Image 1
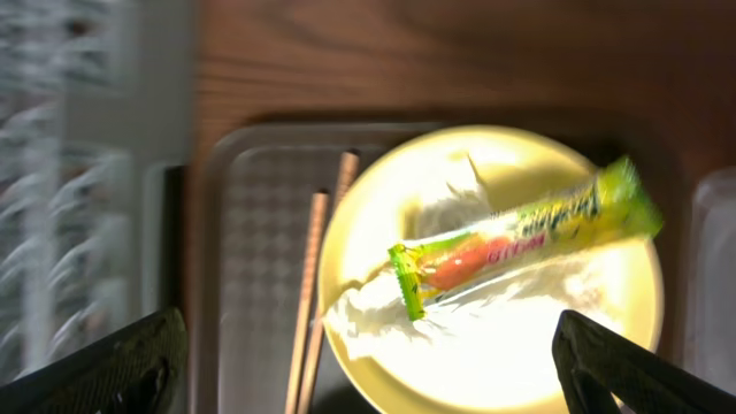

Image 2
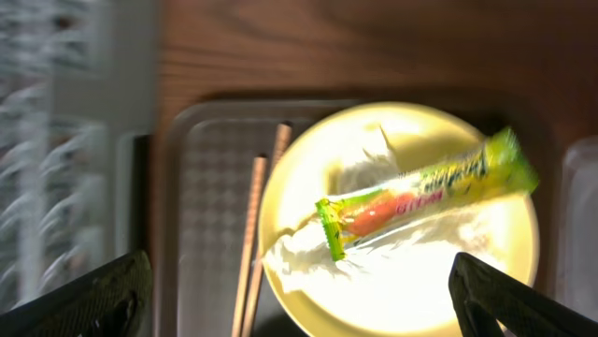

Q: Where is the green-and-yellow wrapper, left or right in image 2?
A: right
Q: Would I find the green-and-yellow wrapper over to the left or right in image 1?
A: right
